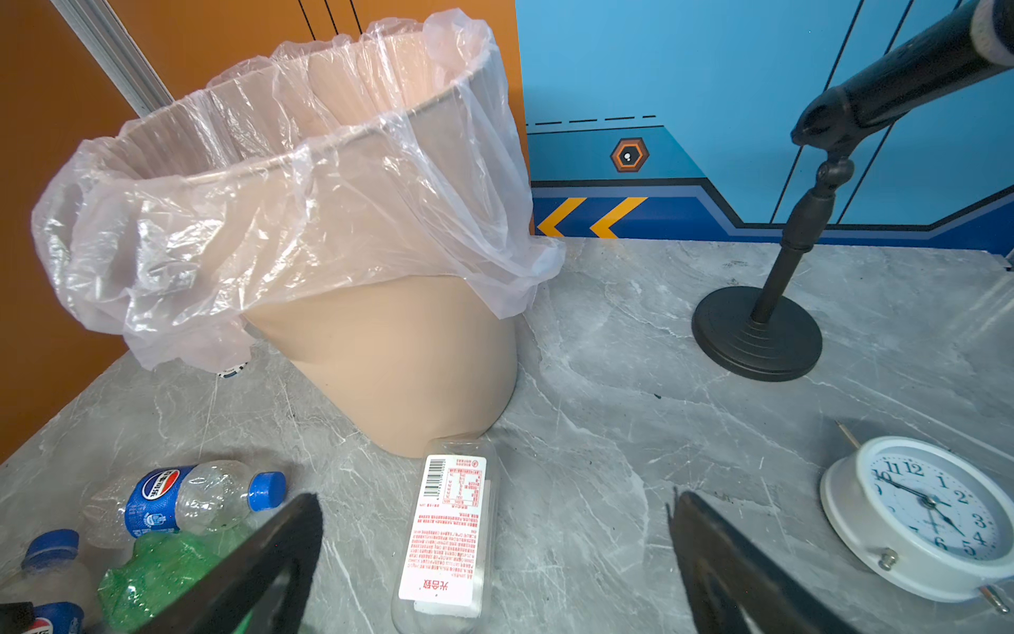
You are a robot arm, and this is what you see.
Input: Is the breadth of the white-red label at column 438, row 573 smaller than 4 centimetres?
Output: no
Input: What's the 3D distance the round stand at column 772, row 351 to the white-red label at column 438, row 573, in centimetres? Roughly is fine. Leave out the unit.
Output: 35
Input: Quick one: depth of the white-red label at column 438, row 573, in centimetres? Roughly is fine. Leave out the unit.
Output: 25
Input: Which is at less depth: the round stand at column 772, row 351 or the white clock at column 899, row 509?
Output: white clock
